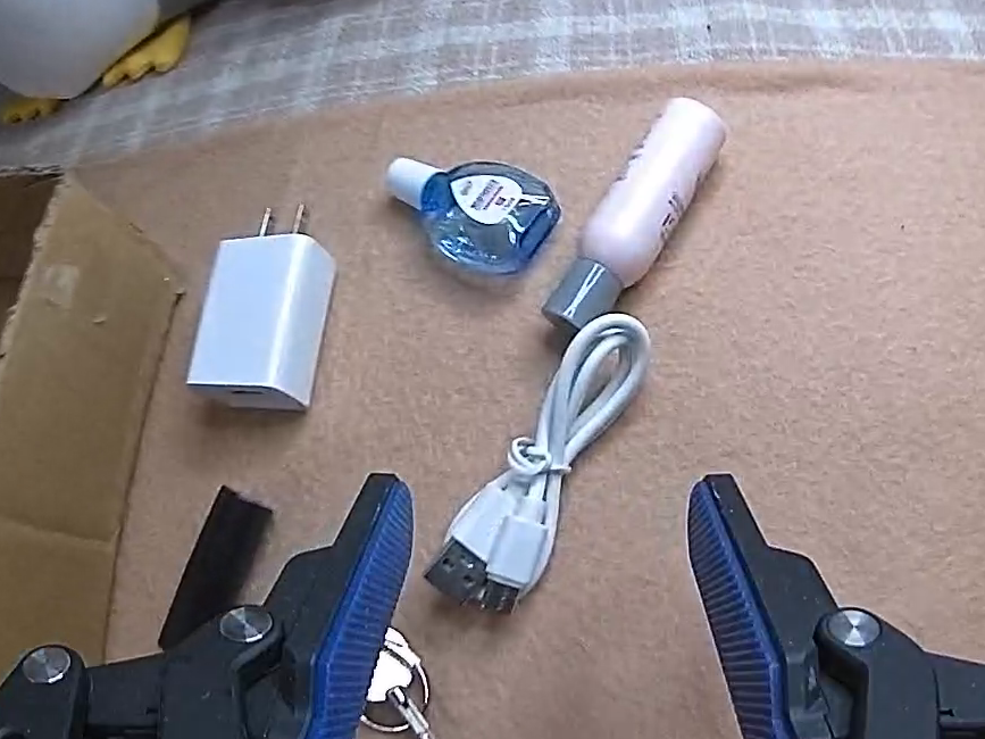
relative to the white charger, is the brown cardboard box at (x=67, y=338) left or right in the picture?
A. left B. right
Answer: A
i want the small blue bottle at (x=490, y=215) where the white charger at (x=263, y=317) is. how far left/right, up/down and forward/back in camera terms?
A. right 64 millimetres; down 27 millimetres; back 3 millimetres B. left 64 millimetres; up 27 millimetres; back 3 millimetres C. right 64 millimetres; up 27 millimetres; back 3 millimetres D. left 64 millimetres; down 27 millimetres; back 3 millimetres
Answer: D
The pink bottle at (x=623, y=235) doesn't move. Which way, right or left, does the brown cardboard box at (x=67, y=338) need to travel in the image to reach it?
A. right B. left
Answer: A
Is the pink bottle at (x=623, y=235) thinner than 34 millimetres in width?
A. Yes B. No
Answer: A
Down or up in the picture: which way must the small blue bottle at (x=490, y=215) go to end up at the brown cardboard box at (x=67, y=338)?
A. down B. up
Answer: A
